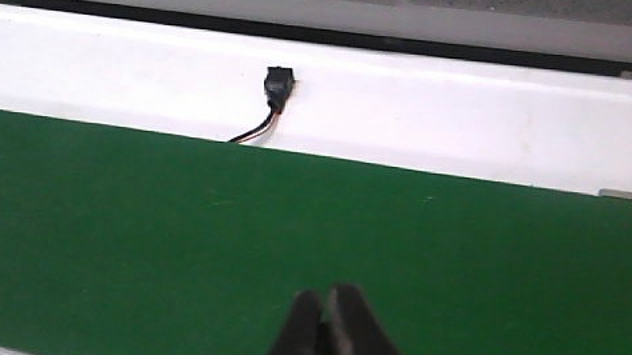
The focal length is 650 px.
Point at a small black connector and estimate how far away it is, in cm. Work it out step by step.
Position in the image: (279, 82)
Opposite edges: (279, 67), (279, 112)
Apparent size = 112 - 67 = 45 px
Actual size ≈ 3.6 cm
Depth = focal length · actual size / apparent size = 650 · 3.6 / 45 = 52.0 cm
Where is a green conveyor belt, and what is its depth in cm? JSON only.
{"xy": [579, 323], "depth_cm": 30.4}
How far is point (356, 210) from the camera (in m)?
0.35
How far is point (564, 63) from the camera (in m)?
0.53
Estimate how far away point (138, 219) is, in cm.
36.4
